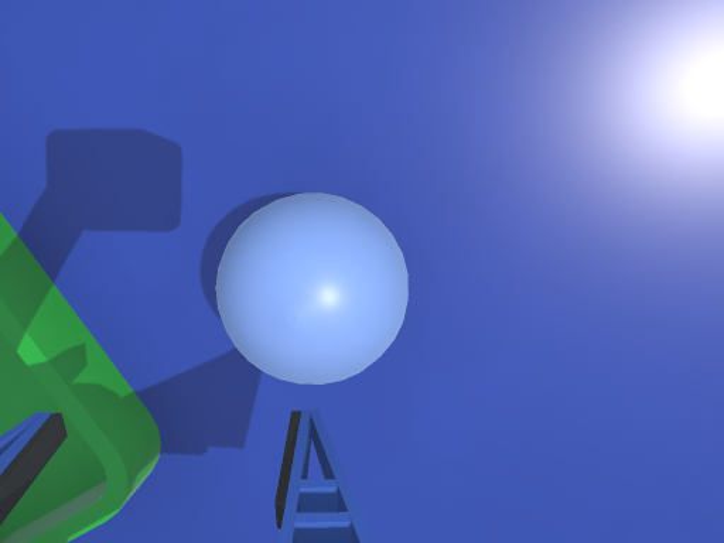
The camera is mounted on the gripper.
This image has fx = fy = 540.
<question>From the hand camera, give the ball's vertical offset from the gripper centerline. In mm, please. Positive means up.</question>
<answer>27</answer>
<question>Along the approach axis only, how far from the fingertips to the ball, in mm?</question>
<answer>8</answer>
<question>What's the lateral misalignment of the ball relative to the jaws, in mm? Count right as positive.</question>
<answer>29</answer>
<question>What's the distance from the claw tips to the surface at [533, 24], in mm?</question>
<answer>128</answer>
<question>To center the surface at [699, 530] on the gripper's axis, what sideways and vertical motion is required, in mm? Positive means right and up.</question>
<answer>[143, -64]</answer>
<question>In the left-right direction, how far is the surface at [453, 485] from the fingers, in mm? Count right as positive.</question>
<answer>68</answer>
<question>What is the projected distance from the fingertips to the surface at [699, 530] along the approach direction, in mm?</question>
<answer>28</answer>
